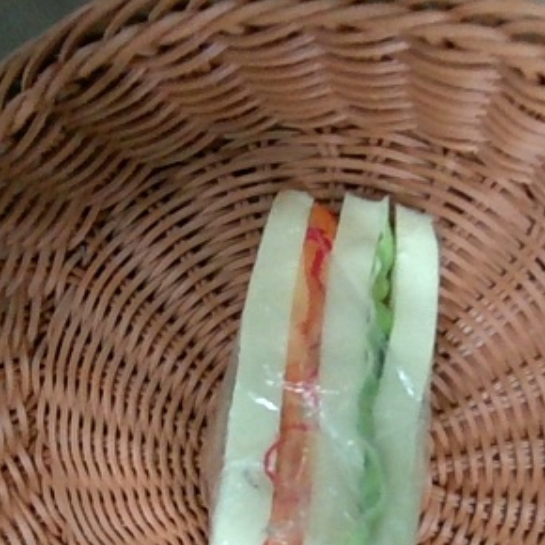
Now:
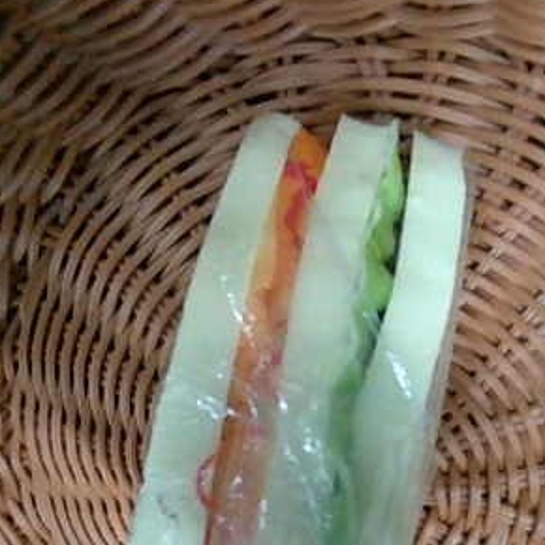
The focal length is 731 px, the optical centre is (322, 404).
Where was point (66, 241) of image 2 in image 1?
[88, 279]
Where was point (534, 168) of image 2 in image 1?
[450, 225]
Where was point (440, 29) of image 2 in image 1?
[377, 124]
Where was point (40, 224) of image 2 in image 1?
[67, 266]
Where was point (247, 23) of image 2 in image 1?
[233, 117]
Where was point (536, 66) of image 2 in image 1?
[450, 151]
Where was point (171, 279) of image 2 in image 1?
[172, 309]
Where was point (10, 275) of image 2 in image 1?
[41, 306]
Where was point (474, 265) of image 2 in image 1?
hidden
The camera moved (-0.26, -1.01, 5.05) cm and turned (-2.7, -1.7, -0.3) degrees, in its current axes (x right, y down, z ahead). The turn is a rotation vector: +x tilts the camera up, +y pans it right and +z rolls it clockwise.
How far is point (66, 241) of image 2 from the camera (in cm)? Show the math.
Same point in image 1: (88, 279)
Lens distortion: small
Corrected for the turn = (88, 279) rotated by (2.7, 1.7, 0.3) degrees = (110, 243)
Parallax in x = 110 − 66 = 44 px
Pixels from centre = 110 − 322 = -212 px
Depth = (focal length × move right − pixels from centre × move ahead) / parallax = (731 × (-0.26) − (-212) × 5.05) / 44 = (-190.06 − (-1070.6)) / 44 = 880.54 / 44 = 20.0 cm
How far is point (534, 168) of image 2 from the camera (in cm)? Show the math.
Same point in image 1: (450, 225)
Lens distortion: small
Corrected for the turn = (450, 225) rotated by (2.7, 1.7, 0.3) degrees = (475, 188)
Parallax in x = 475 − 534 = -59 px
Pixels from centre = 475 − 322 = 153 px
Depth = (focal length × move right − pixels from centre × move ahead) / parallax = (731 × (-0.26) − 153 × 5.05) / (-59) = (-190.06 − 772.65) / (-59) = -962.71 / (-59) = 16.3 cm
